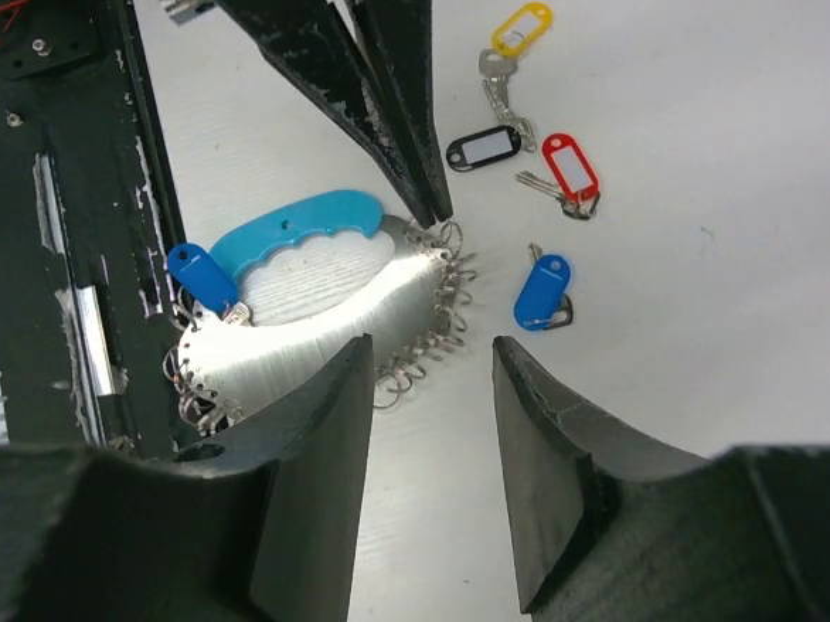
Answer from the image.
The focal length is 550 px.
Suppose you trimmed away the right half of the picture. Would most of the blue tag located at <543, 292> remain?
1: yes 2: no
Answer: 2
To line the blue tag located at <543, 292> up vertically with the light-blue oblong handle located at <342, 210> in the picture, must the blue tag located at <543, 292> slide to the left?
1: no 2: yes
Answer: 2
If I'm facing the camera, should I look to my right or left of the yellow tag located at <533, 19> to find the light-blue oblong handle located at <342, 210>?
1: right 2: left
Answer: 1
Is the gripper's horizontal pixel coordinate larger or smaller than the red tag located at <564, 157>'s, when x is measured from the left edge of the camera image?
1: larger 2: smaller
Answer: 2
